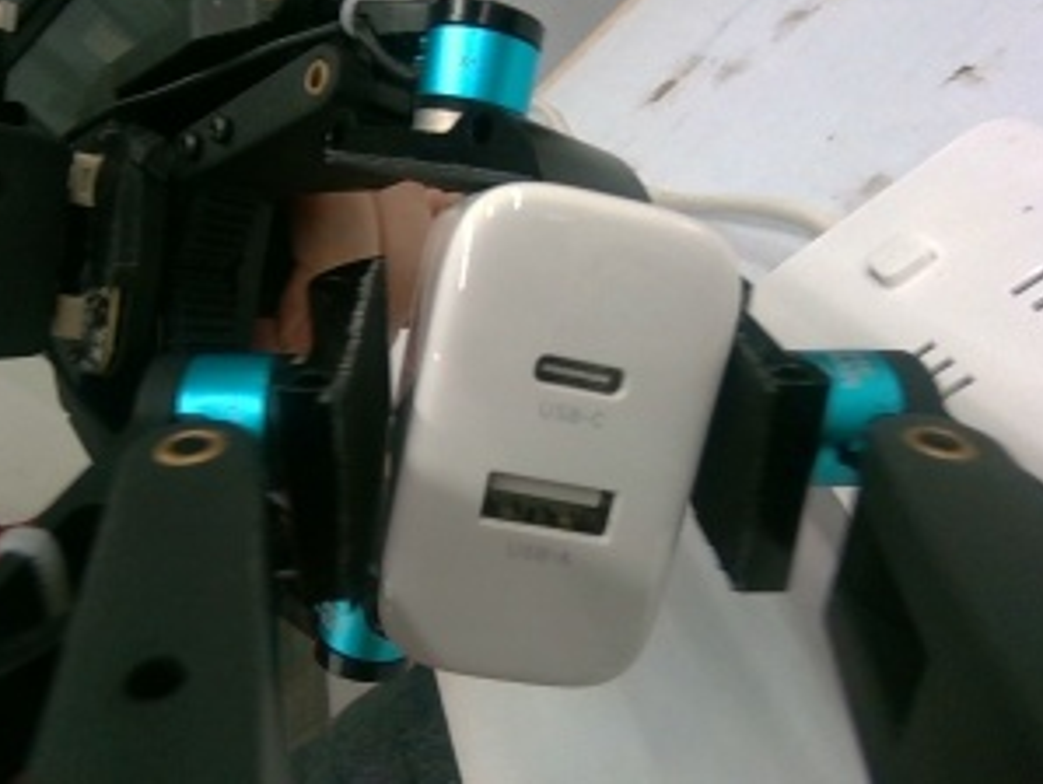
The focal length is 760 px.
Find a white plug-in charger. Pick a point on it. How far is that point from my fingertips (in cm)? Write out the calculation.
Where the fingertips would meet: at (521, 407), depth ≈ 11.2 cm
White plug-in charger: at (572, 337), depth ≈ 9.0 cm
Ahead = object depth - fingertip depth = 9.0 - 11.2 = -2.2 cm
Right of the fingertips ≈ 0.4 cm
Down from the fingertips ≈ -1.0 cm
Distance = √(ahead² + right² + down²) = √((-2.2)² + 0.4² + (-1.0)²) = 2.4 cm
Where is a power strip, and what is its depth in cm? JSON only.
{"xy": [1016, 267], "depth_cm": 16.0}
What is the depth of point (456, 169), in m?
0.099
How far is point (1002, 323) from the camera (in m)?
0.154
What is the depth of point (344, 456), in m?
0.084
